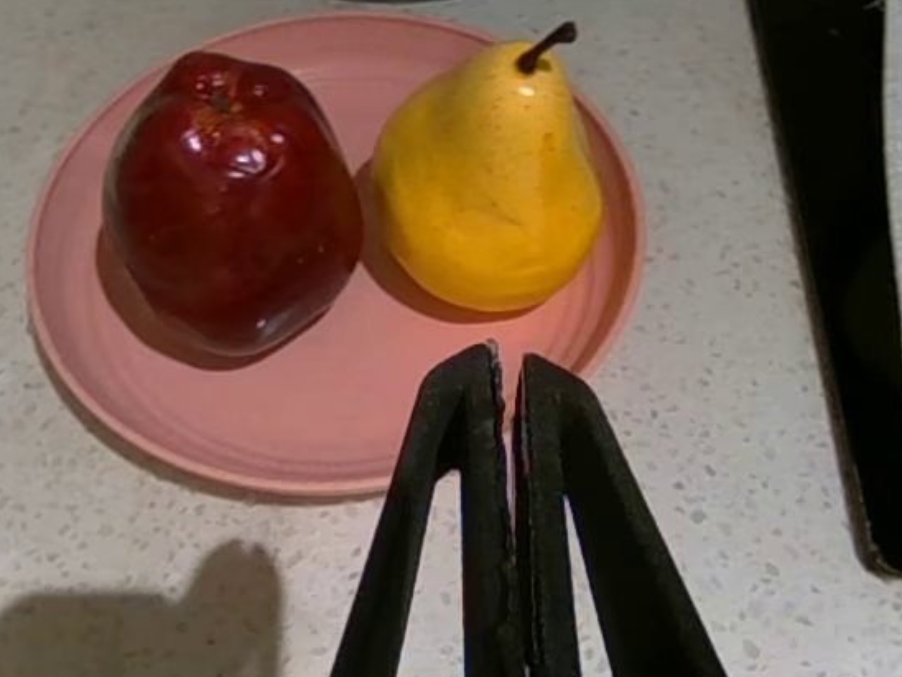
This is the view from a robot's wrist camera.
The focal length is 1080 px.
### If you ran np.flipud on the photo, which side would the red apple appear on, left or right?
left

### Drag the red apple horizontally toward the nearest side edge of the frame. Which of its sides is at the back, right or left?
right

